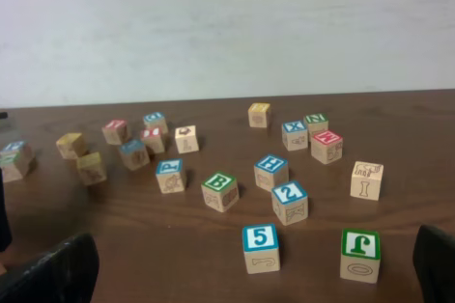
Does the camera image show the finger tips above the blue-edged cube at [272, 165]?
No
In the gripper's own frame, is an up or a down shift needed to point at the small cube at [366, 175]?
Down
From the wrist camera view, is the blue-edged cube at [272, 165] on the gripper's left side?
No
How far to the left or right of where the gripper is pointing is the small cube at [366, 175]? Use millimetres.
123 millimetres to the right
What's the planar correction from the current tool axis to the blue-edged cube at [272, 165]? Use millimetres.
26 millimetres to the right, then 102 millimetres down
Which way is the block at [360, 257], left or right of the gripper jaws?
Right
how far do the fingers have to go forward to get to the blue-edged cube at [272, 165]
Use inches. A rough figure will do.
Roughly 10 inches
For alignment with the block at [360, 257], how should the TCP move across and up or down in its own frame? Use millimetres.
88 millimetres to the right, then 114 millimetres down
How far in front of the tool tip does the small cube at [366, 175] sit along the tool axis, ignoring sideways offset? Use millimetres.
Roughly 218 millimetres
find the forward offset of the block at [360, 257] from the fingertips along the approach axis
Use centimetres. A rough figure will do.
Roughly 12 centimetres
